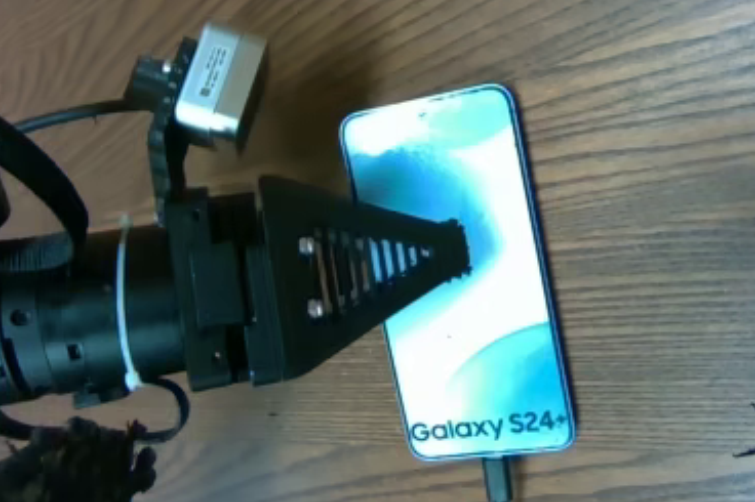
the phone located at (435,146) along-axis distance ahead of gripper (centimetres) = 20
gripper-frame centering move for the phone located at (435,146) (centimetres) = 1 to the left, then 2 down
